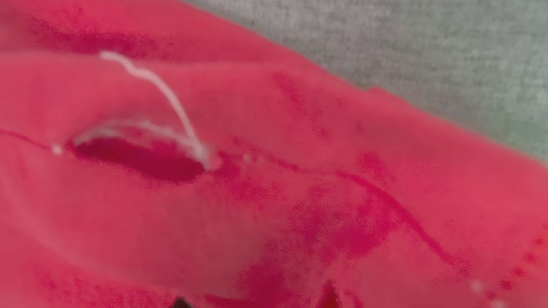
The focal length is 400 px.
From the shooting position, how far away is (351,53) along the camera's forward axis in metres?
0.09

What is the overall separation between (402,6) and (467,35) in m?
0.01

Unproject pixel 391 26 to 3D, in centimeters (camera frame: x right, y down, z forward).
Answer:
(2.6, -2.8, 8.7)

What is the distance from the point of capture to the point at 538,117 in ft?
0.25

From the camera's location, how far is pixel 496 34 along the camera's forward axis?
0.263 feet

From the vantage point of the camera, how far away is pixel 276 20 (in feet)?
0.32

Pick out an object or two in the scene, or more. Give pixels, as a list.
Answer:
- garment [109,227]

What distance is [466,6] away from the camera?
0.08 metres

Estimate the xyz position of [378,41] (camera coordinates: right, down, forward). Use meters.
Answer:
(0.023, -0.025, 0.088)

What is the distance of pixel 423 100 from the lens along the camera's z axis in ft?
0.28

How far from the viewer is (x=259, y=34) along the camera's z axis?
0.10 m

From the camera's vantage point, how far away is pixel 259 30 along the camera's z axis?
0.322ft
